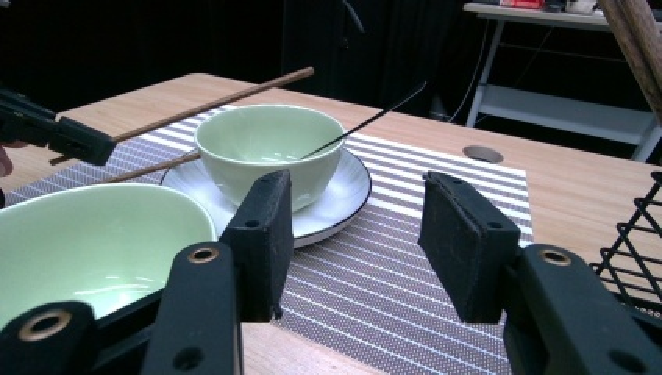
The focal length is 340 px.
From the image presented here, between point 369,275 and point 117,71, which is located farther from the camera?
point 117,71

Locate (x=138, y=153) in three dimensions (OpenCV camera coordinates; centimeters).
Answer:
(-21.8, -3.8, 38.4)

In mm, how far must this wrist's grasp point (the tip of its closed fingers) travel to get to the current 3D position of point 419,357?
134

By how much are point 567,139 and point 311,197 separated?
2.115 meters

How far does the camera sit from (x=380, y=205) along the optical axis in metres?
0.324

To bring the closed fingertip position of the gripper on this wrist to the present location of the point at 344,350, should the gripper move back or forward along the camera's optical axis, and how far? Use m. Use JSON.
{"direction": "forward", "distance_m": 0.087}

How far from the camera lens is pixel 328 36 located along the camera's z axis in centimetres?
145.5

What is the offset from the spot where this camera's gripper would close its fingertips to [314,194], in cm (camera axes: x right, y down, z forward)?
(-2.1, -0.1, 15.8)

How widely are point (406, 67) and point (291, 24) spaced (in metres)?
0.842

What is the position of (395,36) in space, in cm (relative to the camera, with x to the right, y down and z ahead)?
(38.2, -87.5, 196.1)

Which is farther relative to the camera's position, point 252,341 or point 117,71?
point 117,71

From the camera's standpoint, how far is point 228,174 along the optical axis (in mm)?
242

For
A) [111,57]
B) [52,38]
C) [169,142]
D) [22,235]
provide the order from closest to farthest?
[22,235], [169,142], [52,38], [111,57]

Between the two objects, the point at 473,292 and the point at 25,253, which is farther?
the point at 25,253

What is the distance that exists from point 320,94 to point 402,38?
71.4cm

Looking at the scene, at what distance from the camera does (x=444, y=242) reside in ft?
0.294

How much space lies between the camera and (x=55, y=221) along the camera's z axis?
0.557 feet

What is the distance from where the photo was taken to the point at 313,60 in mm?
1537

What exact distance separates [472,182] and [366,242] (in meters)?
0.164

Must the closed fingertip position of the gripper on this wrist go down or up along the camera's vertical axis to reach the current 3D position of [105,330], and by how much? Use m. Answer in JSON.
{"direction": "down", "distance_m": 0.019}

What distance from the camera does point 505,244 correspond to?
0.235 feet

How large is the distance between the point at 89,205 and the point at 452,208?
181 mm

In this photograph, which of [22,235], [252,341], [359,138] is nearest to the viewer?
[22,235]

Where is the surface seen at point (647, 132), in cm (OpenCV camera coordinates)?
(137.7, -24.1, 146.3)

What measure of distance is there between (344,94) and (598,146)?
4.586 feet

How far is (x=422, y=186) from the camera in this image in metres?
0.357

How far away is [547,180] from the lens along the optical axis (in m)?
0.385
